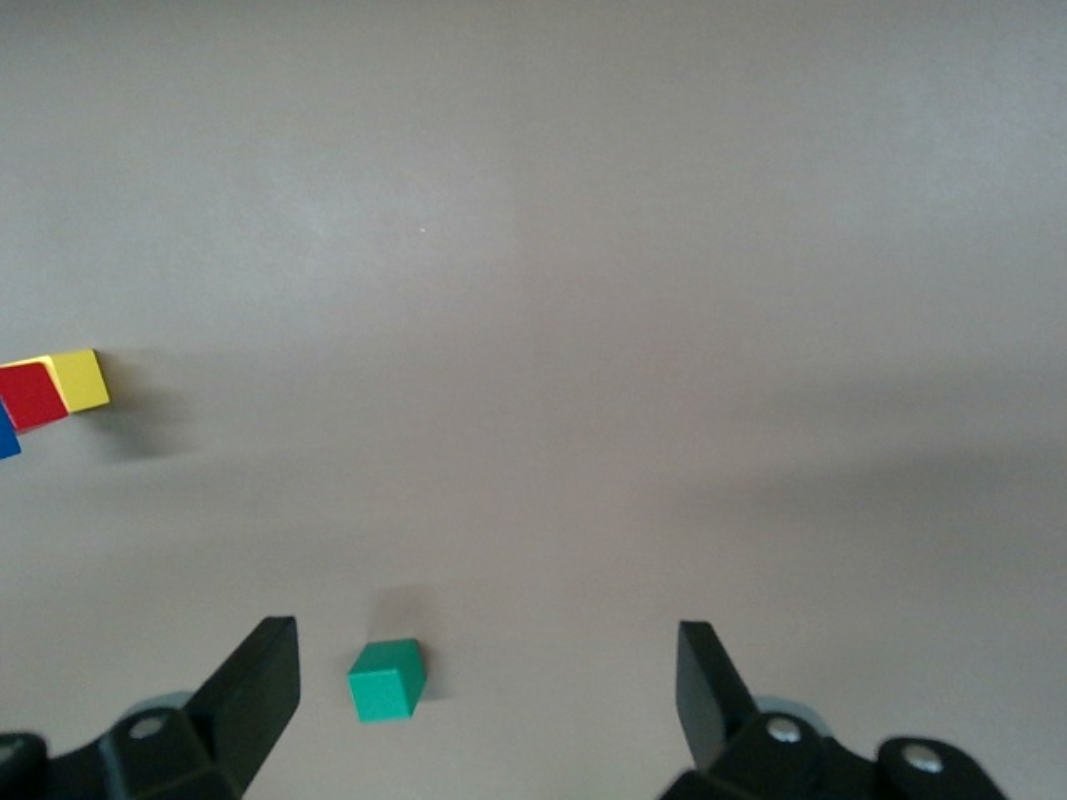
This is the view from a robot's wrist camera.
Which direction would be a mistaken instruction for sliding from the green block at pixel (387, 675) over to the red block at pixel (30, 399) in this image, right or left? right
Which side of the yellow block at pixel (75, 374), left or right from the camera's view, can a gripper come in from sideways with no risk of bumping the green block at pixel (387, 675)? left
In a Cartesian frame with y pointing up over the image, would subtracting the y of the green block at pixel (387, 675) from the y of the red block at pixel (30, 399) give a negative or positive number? positive
